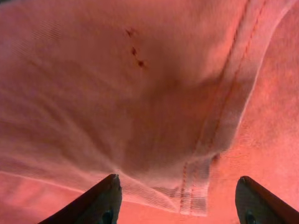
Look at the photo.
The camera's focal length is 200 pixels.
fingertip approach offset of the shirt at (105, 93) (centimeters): 2.8
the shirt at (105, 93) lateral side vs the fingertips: left
